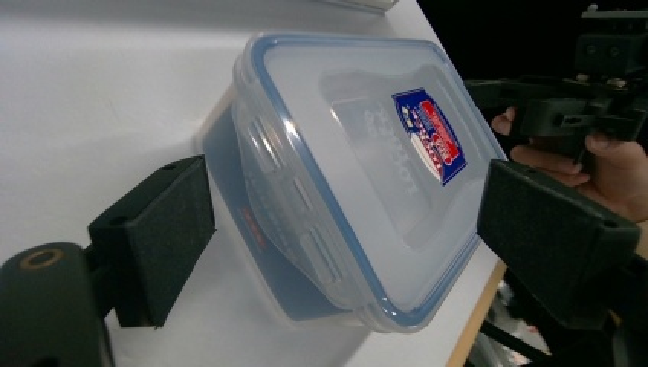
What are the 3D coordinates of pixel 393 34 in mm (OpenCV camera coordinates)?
(81, -175, 386)

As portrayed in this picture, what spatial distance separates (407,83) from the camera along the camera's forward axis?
0.182 m

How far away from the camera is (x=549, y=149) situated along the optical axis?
0.926 ft

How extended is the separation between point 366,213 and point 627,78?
0.272 metres

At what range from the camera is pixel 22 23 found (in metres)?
0.135

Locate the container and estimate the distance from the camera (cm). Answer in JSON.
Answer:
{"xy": [344, 176], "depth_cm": 11.9}

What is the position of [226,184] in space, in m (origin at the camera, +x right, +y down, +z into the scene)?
(-0.046, 0.000, 0.156)

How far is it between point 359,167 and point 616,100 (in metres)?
0.243

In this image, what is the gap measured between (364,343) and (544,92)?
0.250 metres

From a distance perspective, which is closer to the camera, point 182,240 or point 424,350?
point 182,240

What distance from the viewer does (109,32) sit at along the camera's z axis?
0.158 m

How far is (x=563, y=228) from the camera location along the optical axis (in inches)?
2.94

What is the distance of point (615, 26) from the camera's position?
25.6 centimetres

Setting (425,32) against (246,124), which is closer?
(246,124)

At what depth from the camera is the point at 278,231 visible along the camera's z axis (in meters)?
0.122

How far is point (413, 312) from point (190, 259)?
0.076 meters

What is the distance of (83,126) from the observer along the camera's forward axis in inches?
5.30

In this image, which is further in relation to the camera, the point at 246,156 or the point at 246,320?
the point at 246,320
